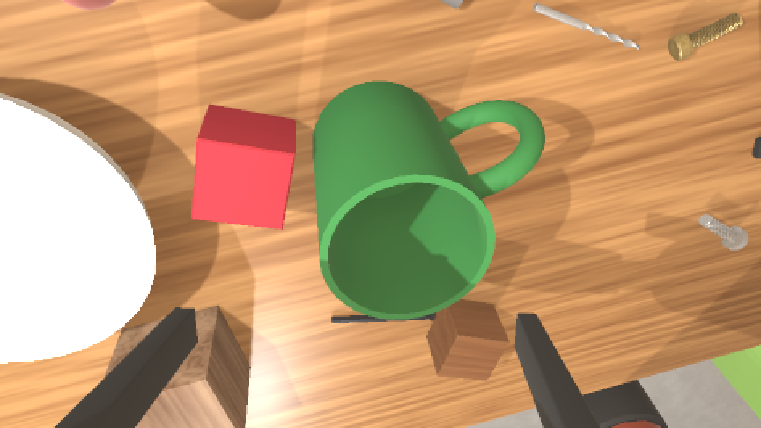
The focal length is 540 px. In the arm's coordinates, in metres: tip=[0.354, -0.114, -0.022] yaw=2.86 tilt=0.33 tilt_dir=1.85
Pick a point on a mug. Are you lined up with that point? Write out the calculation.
Mug: at (407, 224)
Where the gripper would land: (342, 215)
Offset right in the image ~ 0.034 m
Offset up in the image ~ -0.045 m
Image right, in the arm's axes = (cos(yaw), sin(yaw)) = (cos(2.86), sin(2.86)) = (-0.961, 0.278)
Image up, in the arm's axes = (-sin(yaw), cos(yaw)) = (-0.278, -0.961)
Move = offset right * image right + offset up * image up = 0.034 * (-0.961, 0.278) + (-0.045) * (-0.278, -0.961) = (-0.020, 0.053) m
Goal = tip + move = (0.354, -0.114) + (-0.020, 0.053) = (0.334, -0.061) m
Distance to move = sqrt((-0.020)**2 + 0.053**2) = 0.057 m
Lined up (within 0.02 m)? 0.057 >= 0.02, so no
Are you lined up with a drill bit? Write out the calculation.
Drill bit: at (581, 24)
Where the gripper would land: (342, 215)
Offset right in the image ~ 0.122 m
Offset up in the image ~ 0.040 m
Image right, in the arm's axes = (cos(yaw), sin(yaw)) = (cos(2.86), sin(2.86)) = (-0.961, 0.278)
Image up, in the arm's axes = (-sin(yaw), cos(yaw)) = (-0.278, -0.961)
Move = offset right * image right + offset up * image up = 0.122 * (-0.961, 0.278) + 0.040 * (-0.278, -0.961) = (-0.128, -0.005) m
Goal = tip + move = (0.354, -0.114) + (-0.128, -0.005) = (0.226, -0.119) m
Distance to move = sqrt((-0.128)**2 + (-0.005)**2) = 0.128 m
Lined up (within 0.02 m)? 0.128 >= 0.02, so no
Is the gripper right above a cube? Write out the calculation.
Cube: at (192, 396)
Where the gripper would land: (342, 215)
Offset right in the image ~ -0.077 m
Offset up in the image ~ -0.125 m
Image right, in the arm's axes = (cos(yaw), sin(yaw)) = (cos(2.86), sin(2.86)) = (-0.961, 0.278)
Image up, in the arm's axes = (-sin(yaw), cos(yaw)) = (-0.278, -0.961)
Move = offset right * image right + offset up * image up = -0.077 * (-0.961, 0.278) + (-0.125) * (-0.278, -0.961) = (0.109, 0.099) m
Goal = tip + move = (0.354, -0.114) + (0.109, 0.099) = (0.463, -0.015) m
Distance to move = sqrt(0.109**2 + 0.099**2) = 0.147 m
Lined up (within 0.02 m)? 0.147 >= 0.02, so no
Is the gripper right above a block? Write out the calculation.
Block: at (243, 168)
Where the gripper would land: (342, 215)
Offset right in the image ~ -0.037 m
Offset up in the image ~ -0.008 m, ignoring height (the point only appears above the landing spot because of the viewpoint)
Image right, in the arm's axes = (cos(yaw), sin(yaw)) = (cos(2.86), sin(2.86)) = (-0.961, 0.278)
Image up, in the arm's axes = (-sin(yaw), cos(yaw)) = (-0.278, -0.961)
Move = offset right * image right + offset up * image up = -0.037 * (-0.961, 0.278) + (-0.008) * (-0.278, -0.961) = (0.038, -0.003) m
Goal = tip + move = (0.354, -0.114) + (0.038, -0.003) = (0.392, -0.117) m
Distance to move = sqrt(0.038**2 + (-0.003)**2) = 0.038 m
Lined up (within 0.02 m)? 0.038 >= 0.02, so no
